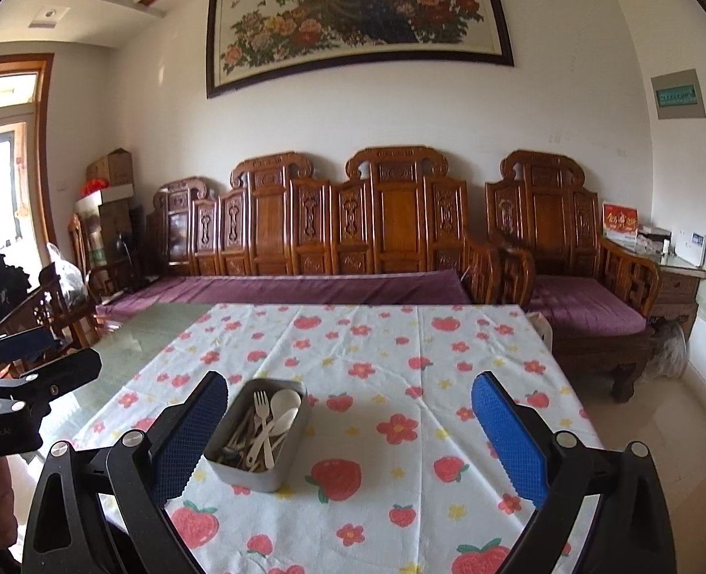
Tell me which of pixel x=217, y=405 and pixel x=243, y=121 is more distant from the lens. Answer in a sentence.
Between pixel x=243, y=121 and pixel x=217, y=405, the one that lies farther from the camera is pixel x=243, y=121.
Which is further into the scene, pixel x=563, y=86 or pixel x=184, y=343? Answer in a sentence.
Out of pixel x=563, y=86 and pixel x=184, y=343, the one further from the camera is pixel x=563, y=86.
which one closer to camera, pixel x=410, y=94 or pixel x=262, y=133? Answer in a sentence.
Between pixel x=410, y=94 and pixel x=262, y=133, the one closer to the camera is pixel x=410, y=94.
I'd like the distance from the camera to pixel x=385, y=175. In feet, please. Answer in a sentence.
In this image, the depth of pixel x=385, y=175 is roughly 4.8 feet.
